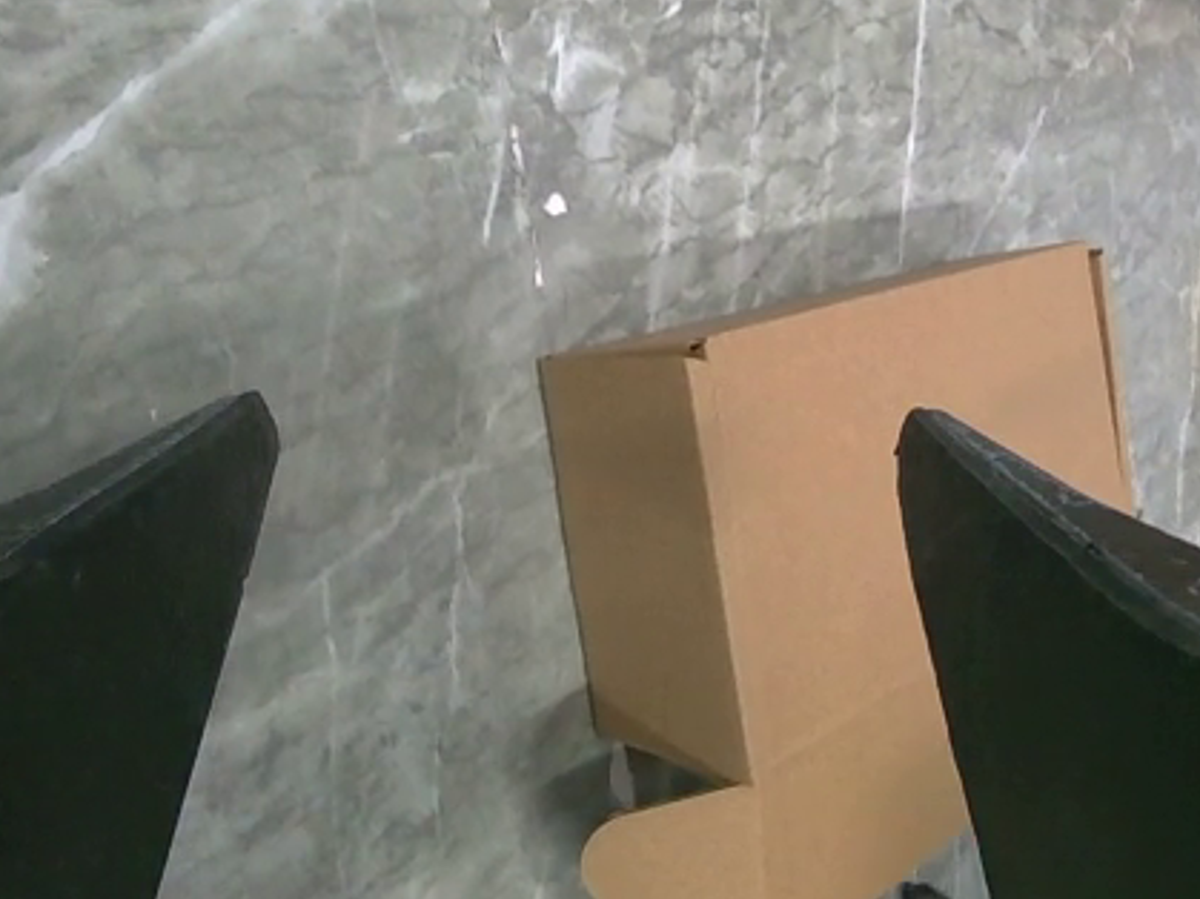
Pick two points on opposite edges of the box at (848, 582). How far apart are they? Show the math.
True span ≈ 13.9 cm
Opposite edges: (825, 298), (874, 897)
Span in pixels = sqrt((874 - 825)^2 + (897 - 298)^2) = 601 px
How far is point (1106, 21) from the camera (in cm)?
47.3
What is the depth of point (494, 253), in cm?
25.7
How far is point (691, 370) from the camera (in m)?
0.226
